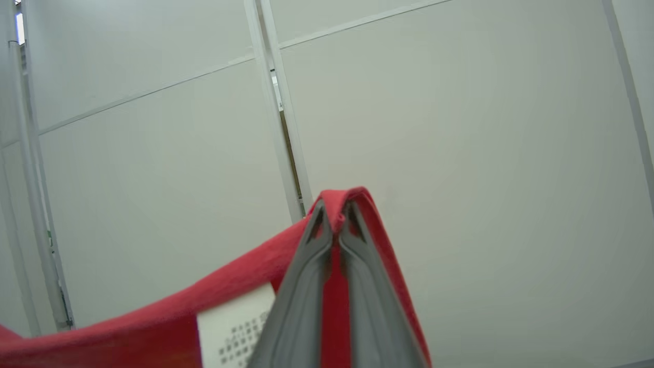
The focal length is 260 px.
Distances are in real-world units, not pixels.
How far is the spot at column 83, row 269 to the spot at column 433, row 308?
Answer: 125.6 cm
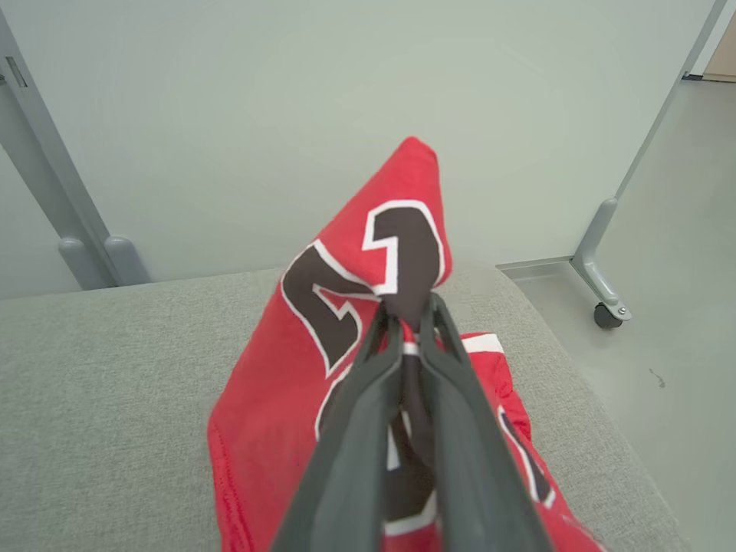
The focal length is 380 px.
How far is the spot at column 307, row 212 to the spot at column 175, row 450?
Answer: 46.1 cm
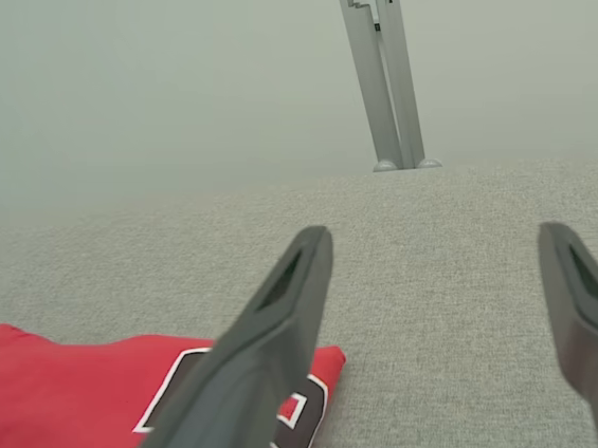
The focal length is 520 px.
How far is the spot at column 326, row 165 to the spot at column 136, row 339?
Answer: 58.9 cm
